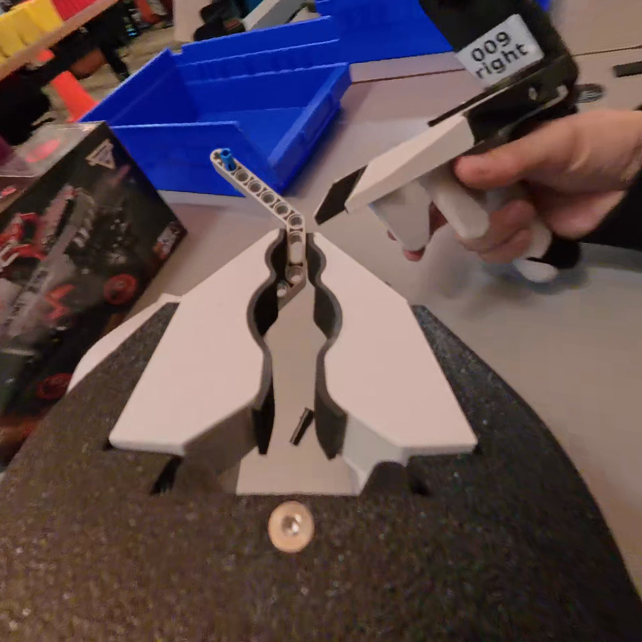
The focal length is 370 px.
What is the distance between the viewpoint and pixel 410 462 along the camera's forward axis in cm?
6.8

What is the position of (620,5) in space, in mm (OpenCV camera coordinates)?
(361, -385, 429)

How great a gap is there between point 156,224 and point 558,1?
0.60 meters

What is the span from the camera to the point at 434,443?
0.07 metres

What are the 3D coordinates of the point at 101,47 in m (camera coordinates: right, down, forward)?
(-1.253, -1.551, 1.812)

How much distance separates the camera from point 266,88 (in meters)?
0.48

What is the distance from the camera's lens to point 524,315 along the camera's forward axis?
0.843ft

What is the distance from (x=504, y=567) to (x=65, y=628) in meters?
0.05

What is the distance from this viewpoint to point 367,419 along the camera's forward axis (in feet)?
0.24

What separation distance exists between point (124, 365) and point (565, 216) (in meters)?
0.25

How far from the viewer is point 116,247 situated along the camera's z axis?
0.32 metres

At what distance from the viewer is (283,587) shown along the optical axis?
49mm

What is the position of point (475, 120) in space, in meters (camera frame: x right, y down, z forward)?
(0.068, -0.090, 0.159)

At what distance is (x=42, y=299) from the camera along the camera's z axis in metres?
0.28

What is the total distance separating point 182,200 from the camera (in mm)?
441

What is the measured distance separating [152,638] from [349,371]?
50 millimetres
